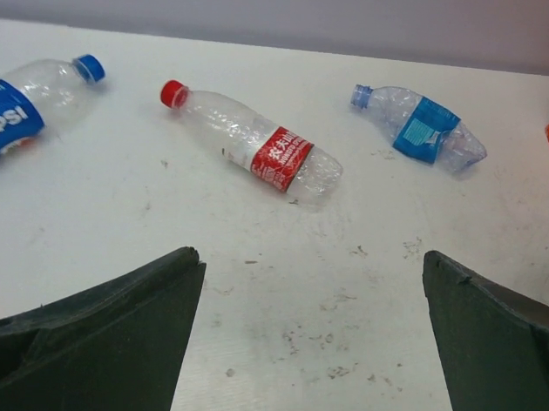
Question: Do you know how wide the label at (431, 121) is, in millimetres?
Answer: Close to 57 millimetres.

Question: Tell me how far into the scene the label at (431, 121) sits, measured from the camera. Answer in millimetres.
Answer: Roughly 530 millimetres from the viewpoint.

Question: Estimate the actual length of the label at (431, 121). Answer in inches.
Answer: around 3.4 inches

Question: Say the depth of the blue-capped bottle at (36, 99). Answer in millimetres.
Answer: It's about 383 millimetres away.

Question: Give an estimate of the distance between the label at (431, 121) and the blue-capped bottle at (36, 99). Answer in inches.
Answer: About 18.6 inches, straight-line.

